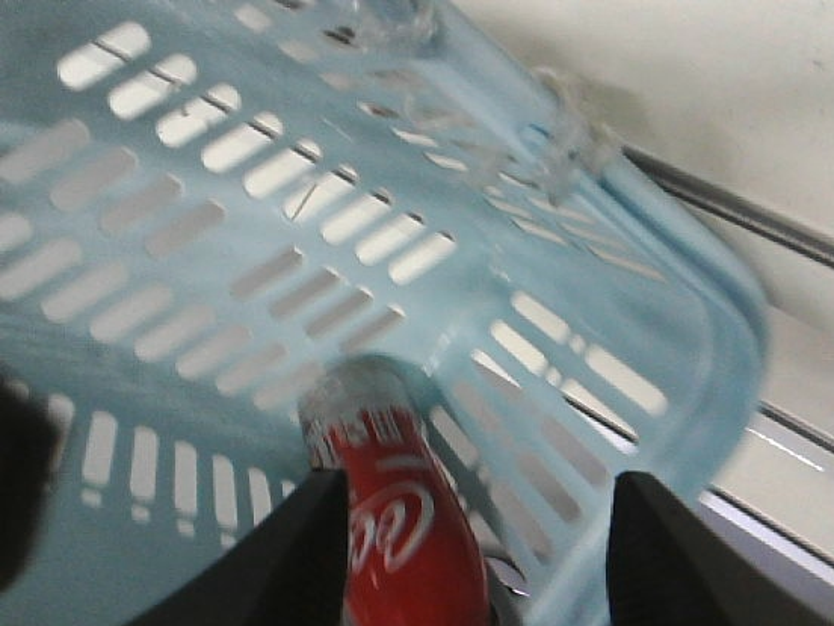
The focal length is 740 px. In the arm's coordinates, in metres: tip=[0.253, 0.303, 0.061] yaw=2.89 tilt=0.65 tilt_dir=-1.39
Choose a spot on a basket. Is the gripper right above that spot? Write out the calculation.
Basket: at (257, 192)
Where the gripper would land: (600, 516)
Error right in the picture: about -0.142 m
Error up in the picture: about 0.131 m
Picture right, in the arm's axes = (cos(yaw), sin(yaw)) = (cos(2.89), sin(2.89)) = (-0.969, 0.249)
Picture up, in the arm's axes = (-sin(yaw), cos(yaw)) = (-0.249, -0.969)
Move = error right * picture right + error up * picture up = -0.142 * (-0.969, 0.249) + 0.131 * (-0.249, -0.969) = (0.105, -0.162) m
Target = tip + move = (0.253, 0.303) + (0.105, -0.162) = (0.358, 0.141) m
Distance to move = sqrt(0.105^2 + (-0.162)^2) = 0.193 m
Lined up (within 0.02 m)? 0.193 >= 0.02, so no
